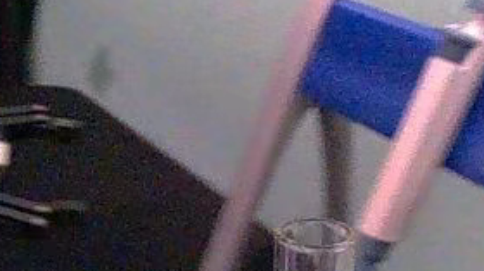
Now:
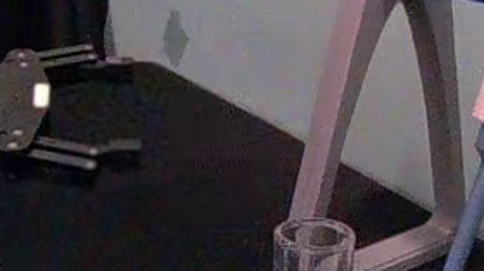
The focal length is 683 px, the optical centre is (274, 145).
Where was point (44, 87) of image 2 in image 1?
[1, 144]
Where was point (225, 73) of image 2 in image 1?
[146, 114]
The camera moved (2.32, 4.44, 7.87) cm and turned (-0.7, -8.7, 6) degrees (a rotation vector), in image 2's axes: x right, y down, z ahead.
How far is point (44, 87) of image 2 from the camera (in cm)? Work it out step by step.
Match in image 1: (1, 144)
Lens distortion: small
Without the rotation = (1, 144) rotated by (0.7, 8.7, -6) degrees = (116, 158)
Parallax in x = 116 - 44 = 72 px
Pixels from centre = 116 - 274 = -158 px
Depth = (focal length * move right - pixels from centre * move ahead) / parallax = (683 * 2.32 - (-158) * 7.87) / 72 = (1584.56 - (-1243.46)) / 72 = 2828.02 / 72 = 39.3 cm
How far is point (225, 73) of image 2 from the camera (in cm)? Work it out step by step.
Match in image 1: (146, 114)
Lens distortion: small
Without the rotation = (146, 114) rotated by (0.7, 8.7, -6) degrees = (248, 114)
Parallax in y = 114 - 73 = 41 px
Pixels from centre = 114 - 145 = -31 px
Depth = (focal length * move down - pixels from centre * move ahead) / parallax = (683 * 4.44 - (-31) * 7.87) / 41 = (3032.52 - (-243.97)) / 41 = 3276.49 / 41 = 79.9 cm
